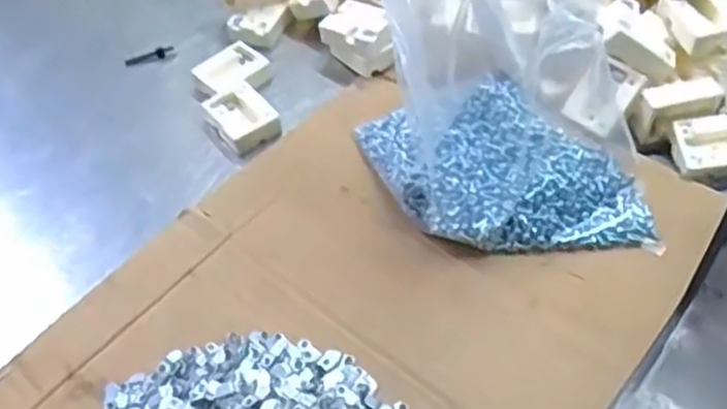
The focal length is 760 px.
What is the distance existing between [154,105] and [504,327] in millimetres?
232

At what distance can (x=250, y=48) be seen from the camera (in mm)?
432

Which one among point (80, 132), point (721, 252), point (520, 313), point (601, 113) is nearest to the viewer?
point (721, 252)

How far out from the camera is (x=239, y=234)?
1.158ft

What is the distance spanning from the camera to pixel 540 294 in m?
0.321

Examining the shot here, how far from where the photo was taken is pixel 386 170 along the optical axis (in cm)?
35.3

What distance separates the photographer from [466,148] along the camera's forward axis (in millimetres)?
345

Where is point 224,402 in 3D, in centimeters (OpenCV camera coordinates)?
(-5.2, 7.4, 28.5)

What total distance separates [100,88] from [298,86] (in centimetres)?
11.8

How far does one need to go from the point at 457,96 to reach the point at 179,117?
15.4 centimetres

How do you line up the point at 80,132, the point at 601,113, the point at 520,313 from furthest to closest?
1. the point at 80,132
2. the point at 601,113
3. the point at 520,313

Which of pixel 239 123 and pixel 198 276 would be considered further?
pixel 239 123

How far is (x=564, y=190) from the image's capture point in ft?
1.106

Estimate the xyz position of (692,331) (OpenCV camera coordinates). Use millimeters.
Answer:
(97, 37, 223)

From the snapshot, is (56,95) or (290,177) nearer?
(290,177)

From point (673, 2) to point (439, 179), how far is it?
150mm

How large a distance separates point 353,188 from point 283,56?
11.8 cm

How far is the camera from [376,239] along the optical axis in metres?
0.350

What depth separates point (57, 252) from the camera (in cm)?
35.8

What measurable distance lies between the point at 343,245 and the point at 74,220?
136 millimetres

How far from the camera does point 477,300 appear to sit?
327 millimetres

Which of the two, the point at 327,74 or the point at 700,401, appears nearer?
the point at 700,401

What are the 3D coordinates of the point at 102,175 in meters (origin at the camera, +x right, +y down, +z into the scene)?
(-0.136, -0.015, 0.393)
